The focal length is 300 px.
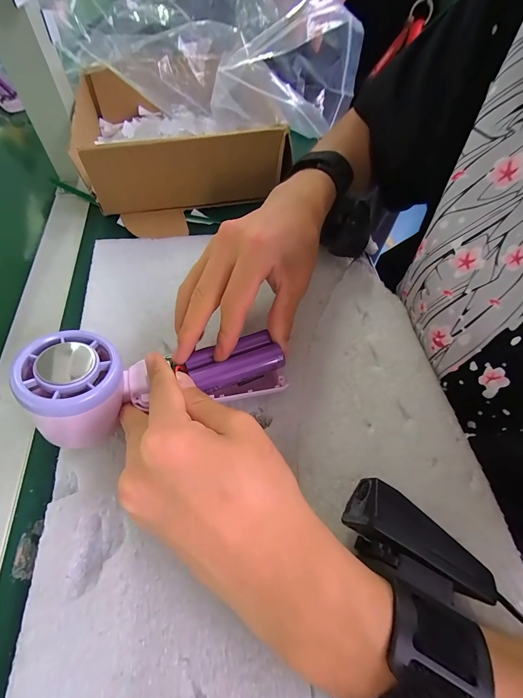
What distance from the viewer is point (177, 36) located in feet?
1.08

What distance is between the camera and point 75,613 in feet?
0.50

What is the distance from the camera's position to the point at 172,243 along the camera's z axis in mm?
296

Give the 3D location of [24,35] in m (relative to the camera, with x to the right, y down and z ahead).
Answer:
(-0.203, -0.268, 0.245)

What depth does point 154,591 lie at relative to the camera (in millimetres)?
162

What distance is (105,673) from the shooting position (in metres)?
0.14

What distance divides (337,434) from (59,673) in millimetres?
197

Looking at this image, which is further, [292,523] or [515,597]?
[515,597]

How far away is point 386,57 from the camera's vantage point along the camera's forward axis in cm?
49.0

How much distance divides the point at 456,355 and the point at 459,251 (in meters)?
0.07

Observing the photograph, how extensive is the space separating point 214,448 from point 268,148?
0.31 metres

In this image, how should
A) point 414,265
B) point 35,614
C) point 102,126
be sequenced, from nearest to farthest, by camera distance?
point 35,614, point 414,265, point 102,126

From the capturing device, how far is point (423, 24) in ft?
1.49

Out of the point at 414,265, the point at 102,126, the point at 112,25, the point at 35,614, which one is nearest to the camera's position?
the point at 35,614

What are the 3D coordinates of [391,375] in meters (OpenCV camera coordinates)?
(0.100, 0.021, 0.242)

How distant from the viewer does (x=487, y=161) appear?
0.20 meters

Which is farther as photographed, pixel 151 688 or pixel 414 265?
pixel 414 265

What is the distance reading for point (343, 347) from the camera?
25.4 cm

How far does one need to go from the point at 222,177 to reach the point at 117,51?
0.17m

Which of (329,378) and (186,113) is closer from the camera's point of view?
(329,378)

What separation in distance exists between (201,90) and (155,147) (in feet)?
0.44

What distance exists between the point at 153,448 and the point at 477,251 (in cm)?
24.1

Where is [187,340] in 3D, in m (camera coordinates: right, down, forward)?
(-0.050, -0.005, 0.198)
